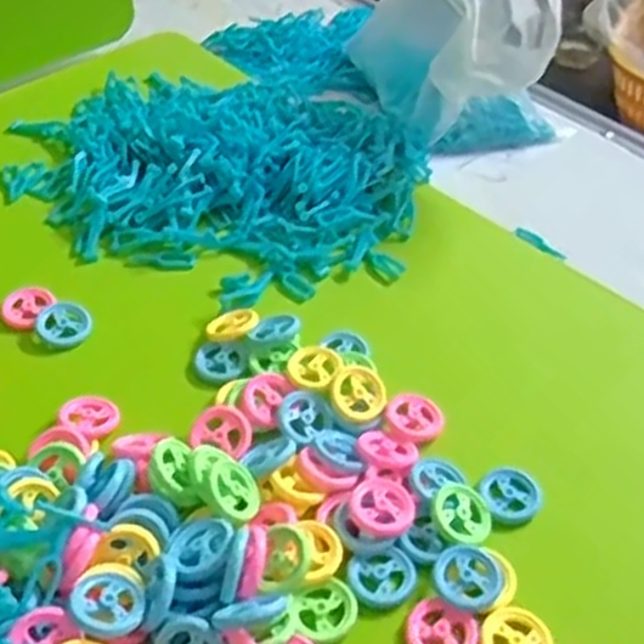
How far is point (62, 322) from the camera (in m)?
0.516
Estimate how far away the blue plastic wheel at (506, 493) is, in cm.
44.6
